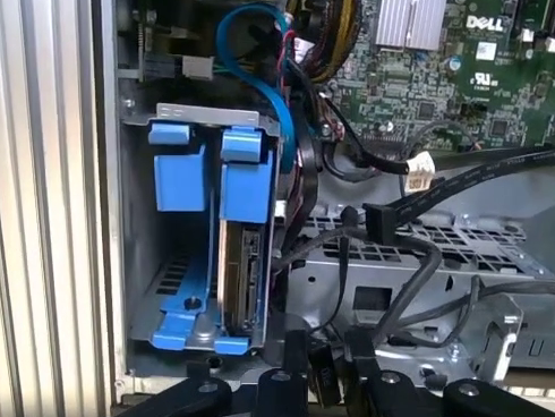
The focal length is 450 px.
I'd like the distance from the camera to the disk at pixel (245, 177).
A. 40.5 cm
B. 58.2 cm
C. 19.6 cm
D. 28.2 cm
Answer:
C.
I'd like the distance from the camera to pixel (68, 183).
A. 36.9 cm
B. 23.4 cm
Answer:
A.
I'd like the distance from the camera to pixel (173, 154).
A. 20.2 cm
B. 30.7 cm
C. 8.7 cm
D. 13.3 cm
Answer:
A.
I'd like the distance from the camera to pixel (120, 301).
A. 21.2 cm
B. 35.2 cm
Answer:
A.
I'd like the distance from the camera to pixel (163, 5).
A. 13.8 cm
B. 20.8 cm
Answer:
B.
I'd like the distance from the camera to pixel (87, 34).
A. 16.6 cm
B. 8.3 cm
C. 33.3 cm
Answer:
C.
